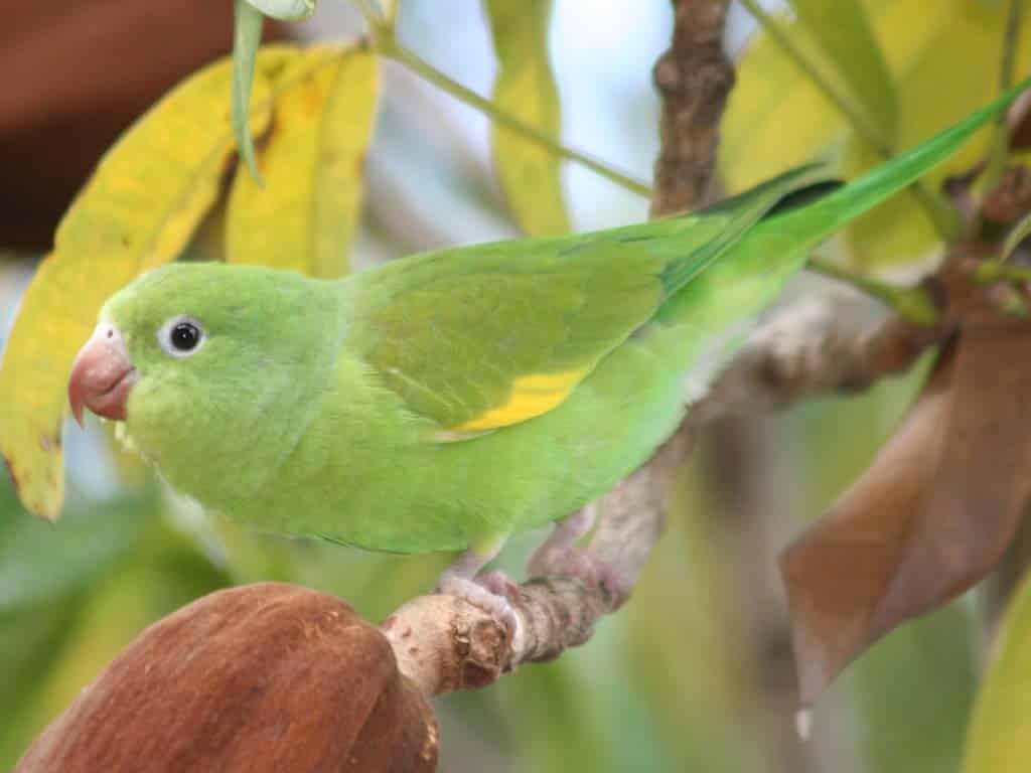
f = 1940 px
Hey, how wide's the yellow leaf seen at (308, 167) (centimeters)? 2.5cm
